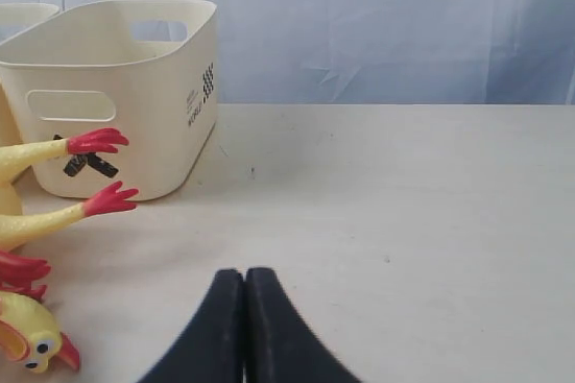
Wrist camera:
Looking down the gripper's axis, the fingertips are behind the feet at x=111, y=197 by 26.8cm.
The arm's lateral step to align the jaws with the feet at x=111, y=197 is 10.1cm to the left.
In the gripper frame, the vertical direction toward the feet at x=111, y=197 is down.
